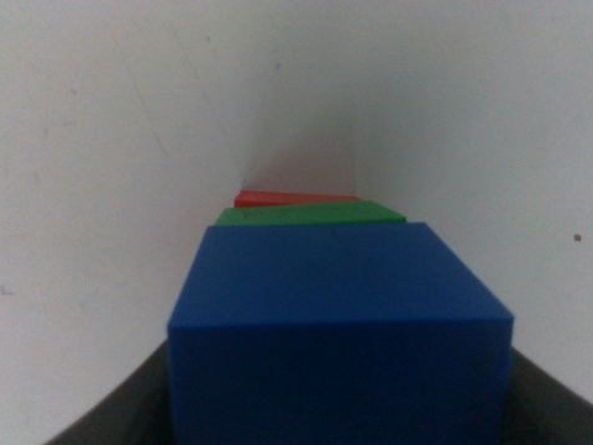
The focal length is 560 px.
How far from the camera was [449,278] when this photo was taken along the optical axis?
0.353 feet

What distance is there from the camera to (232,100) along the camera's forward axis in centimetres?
22.9

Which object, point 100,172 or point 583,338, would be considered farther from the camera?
point 583,338

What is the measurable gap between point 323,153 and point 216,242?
107 millimetres

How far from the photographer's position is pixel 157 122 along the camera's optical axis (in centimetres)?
22.8

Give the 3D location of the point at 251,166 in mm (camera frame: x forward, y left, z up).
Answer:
(233, 19, 23)

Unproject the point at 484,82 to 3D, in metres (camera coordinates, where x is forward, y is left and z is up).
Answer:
(0.235, -0.079, 0.059)

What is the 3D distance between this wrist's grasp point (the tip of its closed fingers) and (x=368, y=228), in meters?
0.042

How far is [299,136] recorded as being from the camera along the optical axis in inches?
9.17

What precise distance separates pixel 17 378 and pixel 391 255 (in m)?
0.192

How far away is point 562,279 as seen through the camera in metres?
0.248

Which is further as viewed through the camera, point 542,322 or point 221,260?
point 542,322

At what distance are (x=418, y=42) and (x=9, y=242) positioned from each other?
0.187 metres

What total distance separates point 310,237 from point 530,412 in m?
0.069

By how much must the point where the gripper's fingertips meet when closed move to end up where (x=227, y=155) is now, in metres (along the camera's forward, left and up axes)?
(0.113, 0.035, 0.059)

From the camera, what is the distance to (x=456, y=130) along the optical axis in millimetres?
237

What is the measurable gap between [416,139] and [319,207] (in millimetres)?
55

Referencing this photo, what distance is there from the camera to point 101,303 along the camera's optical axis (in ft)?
0.781

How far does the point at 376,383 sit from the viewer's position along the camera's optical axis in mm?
90

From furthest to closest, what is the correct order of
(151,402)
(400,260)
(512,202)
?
(512,202)
(400,260)
(151,402)

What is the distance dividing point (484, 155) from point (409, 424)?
6.71 inches

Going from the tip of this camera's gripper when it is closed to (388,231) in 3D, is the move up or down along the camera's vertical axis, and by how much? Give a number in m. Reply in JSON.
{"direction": "up", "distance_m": 0.029}

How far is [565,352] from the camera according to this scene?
25.3cm

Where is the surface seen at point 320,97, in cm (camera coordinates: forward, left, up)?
(23.1, -1.0, 5.2)

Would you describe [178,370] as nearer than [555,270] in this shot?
Yes

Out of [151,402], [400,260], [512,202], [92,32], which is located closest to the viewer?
[151,402]

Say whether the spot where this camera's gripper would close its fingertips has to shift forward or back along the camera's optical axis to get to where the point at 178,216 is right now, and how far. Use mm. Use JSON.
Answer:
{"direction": "forward", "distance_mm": 115}
